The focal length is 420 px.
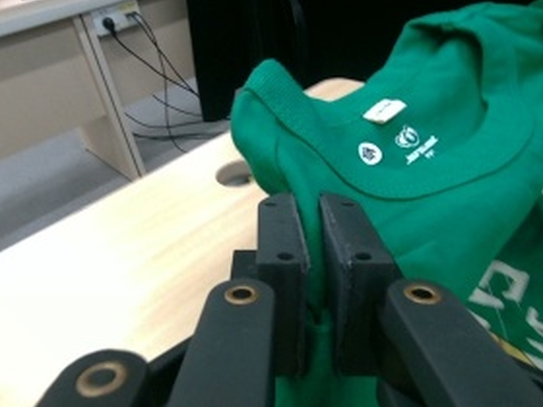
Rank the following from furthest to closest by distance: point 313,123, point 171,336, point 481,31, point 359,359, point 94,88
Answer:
point 94,88 > point 171,336 > point 481,31 > point 313,123 > point 359,359

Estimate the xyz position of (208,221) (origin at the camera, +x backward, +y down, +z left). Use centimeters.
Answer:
(-37.5, 1.6, 5.6)

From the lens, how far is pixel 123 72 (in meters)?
1.519

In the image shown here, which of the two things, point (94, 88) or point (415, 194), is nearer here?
point (415, 194)

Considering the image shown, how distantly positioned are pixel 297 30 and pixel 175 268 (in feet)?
3.914

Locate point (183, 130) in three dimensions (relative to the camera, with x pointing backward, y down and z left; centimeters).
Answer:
(-208.5, -36.1, 43.7)

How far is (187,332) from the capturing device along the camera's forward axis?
0.924 ft

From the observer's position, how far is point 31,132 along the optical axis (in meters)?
1.400

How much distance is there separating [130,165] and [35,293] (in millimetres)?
1472

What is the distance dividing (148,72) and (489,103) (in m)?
1.560

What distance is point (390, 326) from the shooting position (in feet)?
0.227

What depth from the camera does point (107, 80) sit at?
1478 millimetres

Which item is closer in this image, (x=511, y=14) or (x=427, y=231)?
(x=427, y=231)

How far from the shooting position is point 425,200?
153mm

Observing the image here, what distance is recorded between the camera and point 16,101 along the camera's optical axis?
133.2cm

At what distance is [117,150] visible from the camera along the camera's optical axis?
5.691 feet

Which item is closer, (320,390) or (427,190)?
(320,390)

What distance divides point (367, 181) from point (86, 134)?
204.8cm

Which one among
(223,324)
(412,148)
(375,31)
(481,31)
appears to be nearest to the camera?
(223,324)

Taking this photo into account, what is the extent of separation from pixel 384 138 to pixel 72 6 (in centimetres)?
144.2

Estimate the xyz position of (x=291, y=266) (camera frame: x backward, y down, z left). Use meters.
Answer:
(-0.079, 0.012, -0.004)

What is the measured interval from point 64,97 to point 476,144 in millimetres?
1511

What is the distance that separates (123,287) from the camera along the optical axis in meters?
0.324
